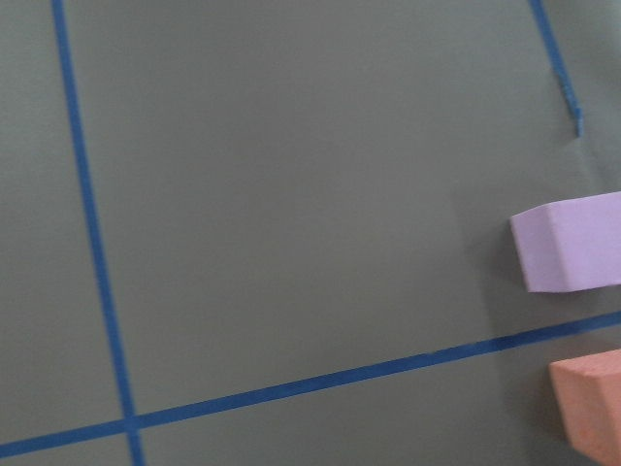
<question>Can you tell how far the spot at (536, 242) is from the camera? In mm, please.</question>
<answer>334</answer>
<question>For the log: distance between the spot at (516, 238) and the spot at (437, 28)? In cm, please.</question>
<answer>18.6</answer>
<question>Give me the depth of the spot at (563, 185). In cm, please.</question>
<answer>35.7</answer>
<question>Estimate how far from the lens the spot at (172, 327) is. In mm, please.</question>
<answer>345</answer>
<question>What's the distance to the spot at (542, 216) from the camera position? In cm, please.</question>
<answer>32.5</answer>
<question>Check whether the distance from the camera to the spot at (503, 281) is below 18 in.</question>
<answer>yes</answer>
